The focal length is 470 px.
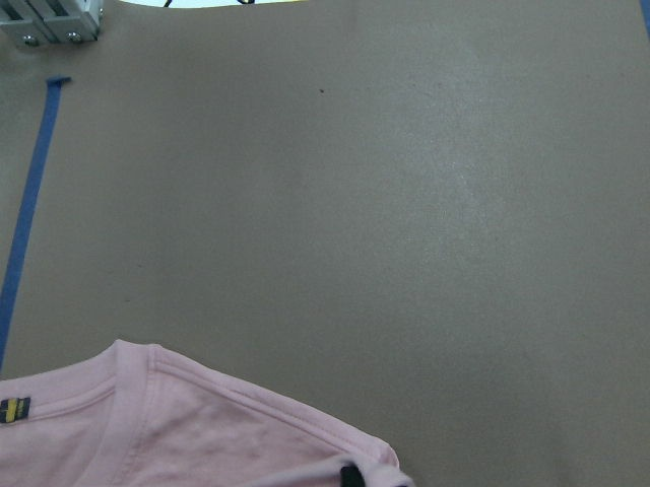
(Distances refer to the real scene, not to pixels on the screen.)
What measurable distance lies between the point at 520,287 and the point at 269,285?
0.454 feet

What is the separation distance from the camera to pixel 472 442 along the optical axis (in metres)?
0.231

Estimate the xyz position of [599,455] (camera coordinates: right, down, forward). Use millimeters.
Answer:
(132, 103, 225)

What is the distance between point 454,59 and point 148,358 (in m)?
0.264

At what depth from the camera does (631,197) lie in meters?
0.268

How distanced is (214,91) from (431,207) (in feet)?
0.537

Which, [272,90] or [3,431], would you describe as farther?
[272,90]

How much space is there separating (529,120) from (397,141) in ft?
0.269

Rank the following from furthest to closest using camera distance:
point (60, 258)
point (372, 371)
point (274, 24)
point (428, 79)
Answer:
point (274, 24), point (428, 79), point (60, 258), point (372, 371)

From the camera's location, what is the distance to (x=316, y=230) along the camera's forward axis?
0.906 feet

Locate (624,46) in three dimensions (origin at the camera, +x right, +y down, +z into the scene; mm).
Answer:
(193, -127, 302)

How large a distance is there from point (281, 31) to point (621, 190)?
0.787 feet

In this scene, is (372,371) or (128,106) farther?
(128,106)

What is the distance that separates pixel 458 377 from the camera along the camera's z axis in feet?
0.795

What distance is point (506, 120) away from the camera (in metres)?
0.291

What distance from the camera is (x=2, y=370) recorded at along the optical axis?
0.262m

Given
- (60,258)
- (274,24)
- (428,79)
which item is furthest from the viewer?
(274,24)

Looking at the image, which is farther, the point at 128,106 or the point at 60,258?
the point at 128,106

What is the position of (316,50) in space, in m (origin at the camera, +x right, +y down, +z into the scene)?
(-0.007, -0.131, 0.321)

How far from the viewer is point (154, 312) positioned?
266 millimetres

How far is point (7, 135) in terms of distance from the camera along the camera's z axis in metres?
0.317

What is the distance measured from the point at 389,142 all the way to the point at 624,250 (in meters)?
0.145

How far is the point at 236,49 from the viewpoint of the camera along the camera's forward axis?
1.071ft
